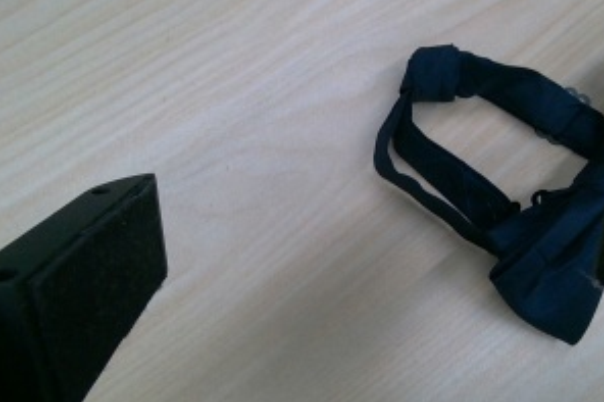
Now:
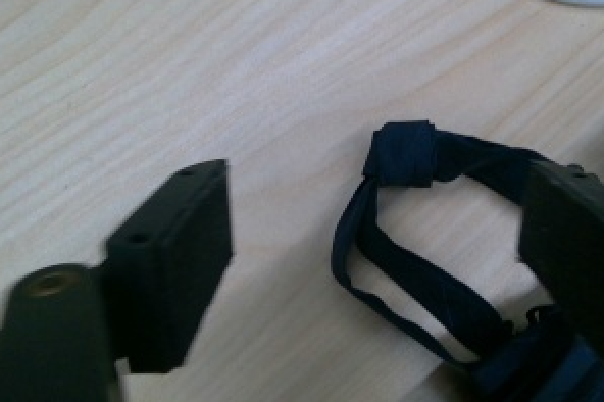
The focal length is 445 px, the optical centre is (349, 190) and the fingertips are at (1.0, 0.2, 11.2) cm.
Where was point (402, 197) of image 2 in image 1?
[430, 113]
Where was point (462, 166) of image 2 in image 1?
[479, 82]
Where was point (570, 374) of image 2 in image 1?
[565, 231]
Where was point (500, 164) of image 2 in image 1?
[509, 82]
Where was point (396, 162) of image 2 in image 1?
[427, 78]
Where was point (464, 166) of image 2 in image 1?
[481, 82]
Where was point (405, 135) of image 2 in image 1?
[433, 57]
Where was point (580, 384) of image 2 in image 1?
[576, 240]
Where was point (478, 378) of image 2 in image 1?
[491, 235]
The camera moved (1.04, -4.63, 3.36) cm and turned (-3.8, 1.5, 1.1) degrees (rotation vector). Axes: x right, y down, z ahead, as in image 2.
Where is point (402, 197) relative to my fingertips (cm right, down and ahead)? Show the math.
Match in image 1: (430, 113)
Lens distortion: small
With the camera's turn undone = (430, 113) rotated by (3.8, -1.5, -1.1) degrees = (417, 81)
Disparity in y = 81 − 197 = -116 px
Pixels from centre = 81 − 190 = -109 px
Depth = (focal length × move down − pixels from centre × move ahead) ÷ disparity = (445 × (-4.63) − (-109) × 3.36) ÷ (-116) = (-2060.35 − (-366.24)) ÷ (-116) = -1694.11 ÷ (-116) = 14.6 cm
Right of the camera = (x − centre x) × depth ÷ focal length = (402 − 349) × 14.6 ÷ 445 = 1.7 cm
Down from the camera = (y − centre y) × depth ÷ focal length = (197 − 190) × 14.6 ÷ 445 = 0.2 cm
Offset = (right, down, depth) − fingertips = (1.7, 0.2, 14.6) − (1.0, 0.2, 11.2) = (0.7, 0.0, 3.4) cm
If I closed now, would that point be between the fingertips? no
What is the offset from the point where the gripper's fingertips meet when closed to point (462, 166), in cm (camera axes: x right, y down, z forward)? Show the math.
Match in image 1: (479, 82)
Lens distortion: small
With the camera's turn undone = (479, 82) rotated by (3.8, -1.5, -1.1) degrees = (466, 49)
Disparity in y = 49 − 166 = -117 px
Pixels from centre = 49 − 190 = -141 px
Depth = (focal length × move down − pixels from centre × move ahead) ÷ disparity = (445 × (-4.63) − (-141) × 3.36) ÷ (-117) = (-2060.35 − (-473.76)) ÷ (-117) = -1586.59 ÷ (-117) = 13.6 cm
Right of the camera = (x − centre x) × depth ÷ focal length = (462 − 349) × 13.6 ÷ 445 = 3.5 cm
Down from the camera = (y − centre y) × depth ÷ focal length = (166 − 190) × 13.6 ÷ 445 = -0.7 cm
Offset = (right, down, depth) − fingertips = (3.5, -0.7, 13.6) − (1.0, 0.2, 11.2) = (2.5, -0.9, 2.4) cm
If I closed now, would that point be between the fingertips? no
